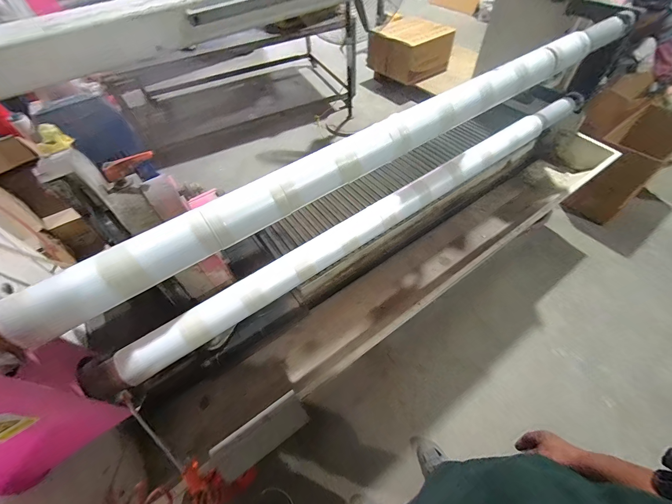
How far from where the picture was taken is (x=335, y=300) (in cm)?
117.6

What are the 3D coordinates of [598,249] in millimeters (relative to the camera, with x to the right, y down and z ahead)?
(1628, -15, 1789)

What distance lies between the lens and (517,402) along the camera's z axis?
129.3cm

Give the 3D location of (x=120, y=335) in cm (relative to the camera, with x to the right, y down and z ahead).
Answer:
(-82.9, 32.0, 111.0)

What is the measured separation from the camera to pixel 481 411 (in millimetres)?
1265

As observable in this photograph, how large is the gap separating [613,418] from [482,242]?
934 millimetres

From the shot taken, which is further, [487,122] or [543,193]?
[487,122]

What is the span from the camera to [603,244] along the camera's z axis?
70.71 inches

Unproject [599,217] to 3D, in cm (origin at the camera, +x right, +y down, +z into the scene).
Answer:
(171.1, -22.7, 187.3)

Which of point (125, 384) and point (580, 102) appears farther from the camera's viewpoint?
point (580, 102)

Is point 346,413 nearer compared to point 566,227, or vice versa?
point 346,413

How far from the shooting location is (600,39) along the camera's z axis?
105.0 cm

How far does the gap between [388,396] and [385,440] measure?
167mm

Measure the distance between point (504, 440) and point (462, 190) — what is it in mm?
1142

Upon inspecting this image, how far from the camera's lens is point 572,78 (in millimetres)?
1293

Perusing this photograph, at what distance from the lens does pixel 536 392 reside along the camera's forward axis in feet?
4.352

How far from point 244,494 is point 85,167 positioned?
1138 millimetres

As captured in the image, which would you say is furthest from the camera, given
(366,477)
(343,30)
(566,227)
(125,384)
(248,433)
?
(343,30)

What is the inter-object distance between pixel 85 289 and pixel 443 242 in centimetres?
130.1

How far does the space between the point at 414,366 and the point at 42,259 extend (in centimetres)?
154.3

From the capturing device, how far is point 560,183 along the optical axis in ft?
5.249

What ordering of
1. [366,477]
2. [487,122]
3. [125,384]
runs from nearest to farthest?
[125,384]
[366,477]
[487,122]

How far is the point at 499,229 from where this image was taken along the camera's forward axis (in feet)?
4.602
